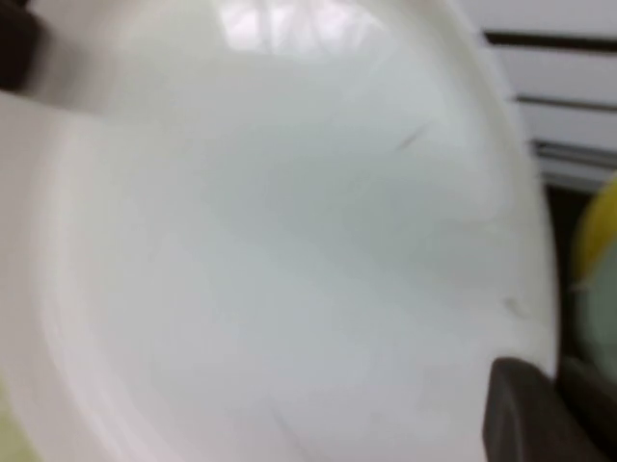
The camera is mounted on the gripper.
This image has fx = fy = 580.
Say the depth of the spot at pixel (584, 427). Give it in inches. 3.7
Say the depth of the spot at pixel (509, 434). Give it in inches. 3.9
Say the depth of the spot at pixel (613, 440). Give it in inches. 3.6
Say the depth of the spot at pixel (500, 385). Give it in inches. 4.3
